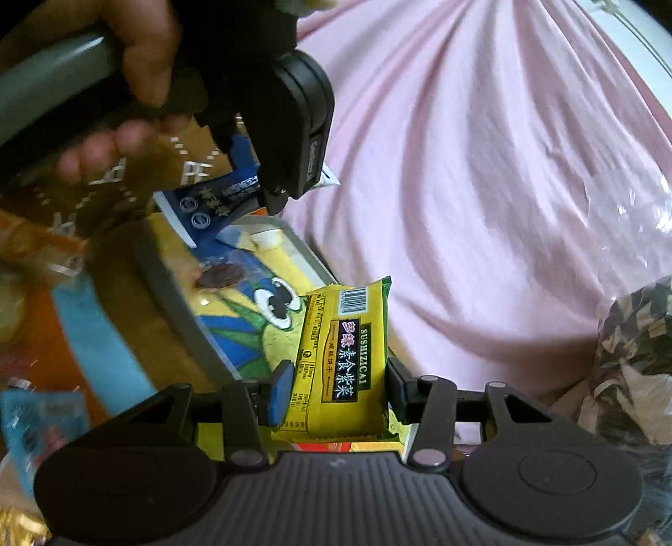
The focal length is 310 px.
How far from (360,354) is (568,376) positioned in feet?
1.57

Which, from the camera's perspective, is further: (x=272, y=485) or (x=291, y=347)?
(x=291, y=347)

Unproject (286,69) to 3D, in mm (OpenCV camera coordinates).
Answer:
(-19, -80, 90)

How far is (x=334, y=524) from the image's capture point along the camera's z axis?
39 mm

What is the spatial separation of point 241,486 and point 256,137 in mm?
137

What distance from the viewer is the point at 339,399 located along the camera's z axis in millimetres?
127

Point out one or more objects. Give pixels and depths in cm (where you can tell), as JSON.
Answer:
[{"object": "tray", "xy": [177, 294], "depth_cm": 21.2}, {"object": "yellow snack packet", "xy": [347, 357], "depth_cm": 14.2}, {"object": "dark round snack", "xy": [221, 275], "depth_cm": 30.0}, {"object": "light blue packet", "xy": [38, 420]}, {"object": "blue sachet", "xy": [214, 202]}]

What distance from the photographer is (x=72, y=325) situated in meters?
0.16

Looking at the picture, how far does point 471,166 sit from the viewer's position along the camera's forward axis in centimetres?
42.1

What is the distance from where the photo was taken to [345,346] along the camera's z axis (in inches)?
5.81

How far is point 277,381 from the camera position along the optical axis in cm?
10.8

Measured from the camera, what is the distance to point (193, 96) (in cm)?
9.7

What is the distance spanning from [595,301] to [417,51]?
0.53 meters

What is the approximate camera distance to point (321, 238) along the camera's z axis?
17.18 inches

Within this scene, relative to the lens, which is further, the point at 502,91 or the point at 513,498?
the point at 502,91

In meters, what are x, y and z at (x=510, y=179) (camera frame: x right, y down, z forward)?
(0.261, -0.173, 0.403)

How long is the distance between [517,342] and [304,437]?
389 mm

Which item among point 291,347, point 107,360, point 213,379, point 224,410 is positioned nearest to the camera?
point 224,410
